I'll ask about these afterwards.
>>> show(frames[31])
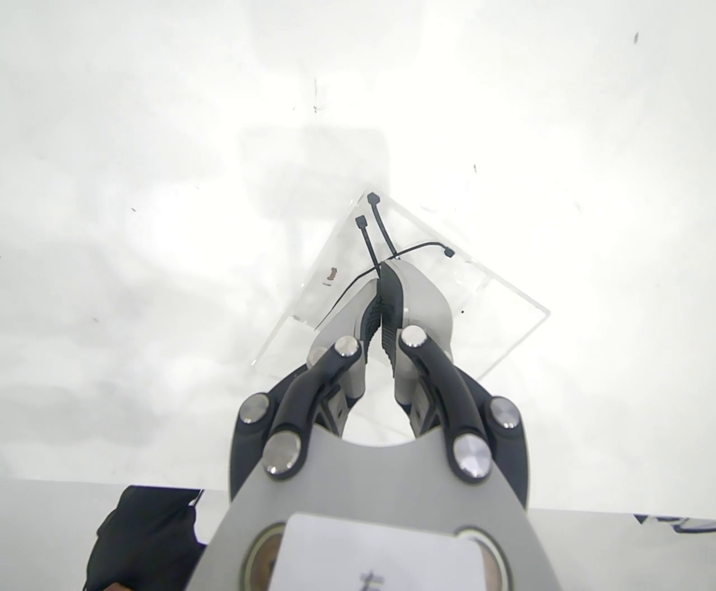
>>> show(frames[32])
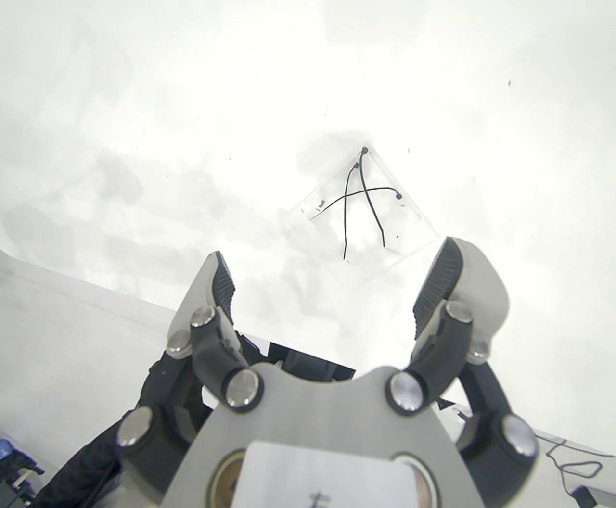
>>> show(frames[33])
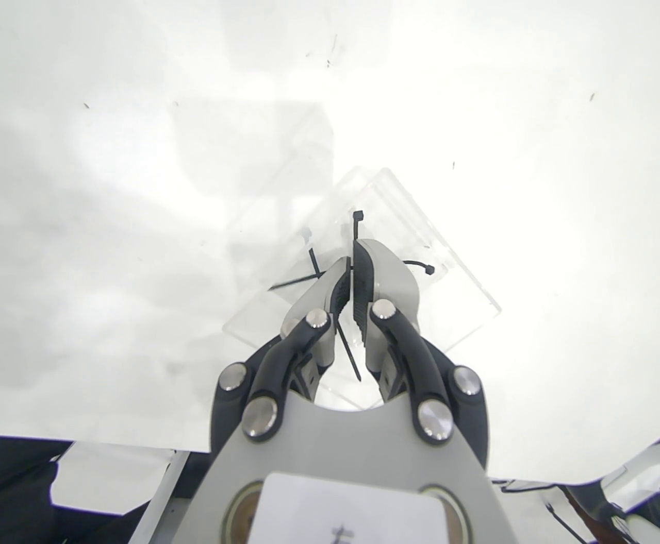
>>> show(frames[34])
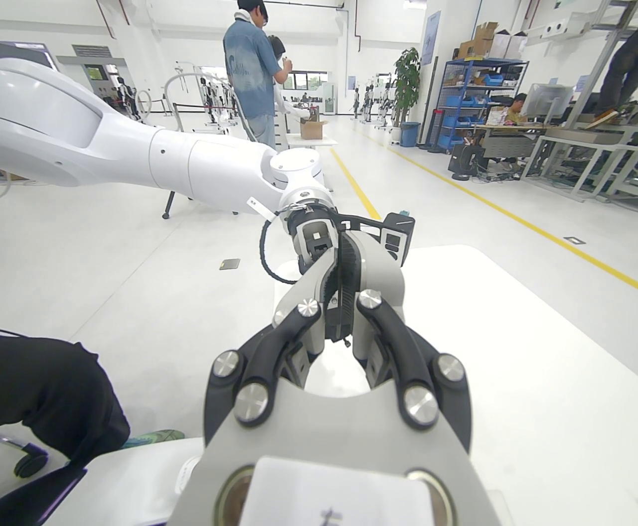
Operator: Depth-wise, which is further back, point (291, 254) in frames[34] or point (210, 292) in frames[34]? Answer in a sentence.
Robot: Point (291, 254) in frames[34] lies farther out.
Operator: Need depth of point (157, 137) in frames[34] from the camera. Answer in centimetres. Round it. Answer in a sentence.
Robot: That's 28 centimetres.
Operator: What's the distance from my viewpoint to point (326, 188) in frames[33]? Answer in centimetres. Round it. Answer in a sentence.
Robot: It's about 12 centimetres away.
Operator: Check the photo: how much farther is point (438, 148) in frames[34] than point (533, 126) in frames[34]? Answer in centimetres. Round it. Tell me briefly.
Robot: About 158 centimetres.
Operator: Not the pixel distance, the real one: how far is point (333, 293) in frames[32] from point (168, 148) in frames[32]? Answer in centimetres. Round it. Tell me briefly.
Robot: Best guess: 23 centimetres.
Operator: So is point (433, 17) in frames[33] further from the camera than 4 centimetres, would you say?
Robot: yes
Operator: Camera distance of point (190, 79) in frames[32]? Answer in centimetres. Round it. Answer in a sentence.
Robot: It's roughly 19 centimetres from the lens.
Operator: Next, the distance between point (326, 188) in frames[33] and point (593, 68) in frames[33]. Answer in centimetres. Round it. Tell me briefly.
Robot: Approximately 15 centimetres.
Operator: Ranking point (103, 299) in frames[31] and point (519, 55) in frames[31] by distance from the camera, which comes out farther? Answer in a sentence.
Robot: Point (103, 299) in frames[31] lies farther out.
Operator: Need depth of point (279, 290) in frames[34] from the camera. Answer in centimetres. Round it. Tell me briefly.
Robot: Estimated at 50 centimetres.
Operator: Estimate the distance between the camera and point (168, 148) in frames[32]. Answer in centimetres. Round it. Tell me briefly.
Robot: About 22 centimetres.
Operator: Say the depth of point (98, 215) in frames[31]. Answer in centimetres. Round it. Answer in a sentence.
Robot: Point (98, 215) in frames[31] sits about 12 centimetres away.
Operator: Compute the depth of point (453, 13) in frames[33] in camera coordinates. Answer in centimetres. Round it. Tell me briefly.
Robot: Maybe 10 centimetres.
